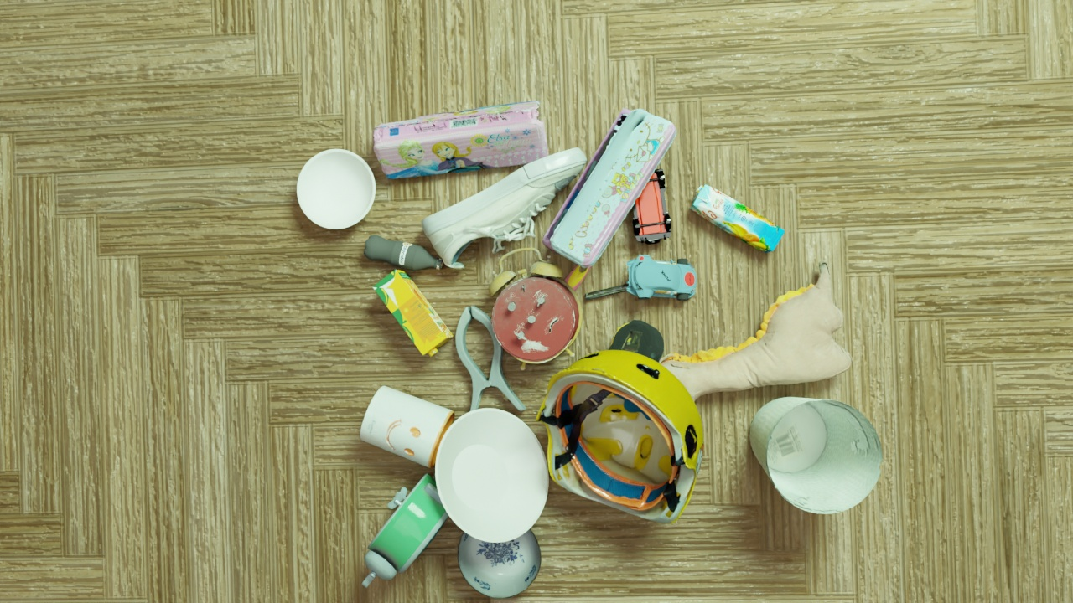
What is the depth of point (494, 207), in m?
1.00
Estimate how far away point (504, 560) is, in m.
1.03
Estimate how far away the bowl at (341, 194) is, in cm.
107.6
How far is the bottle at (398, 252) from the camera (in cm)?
107.1
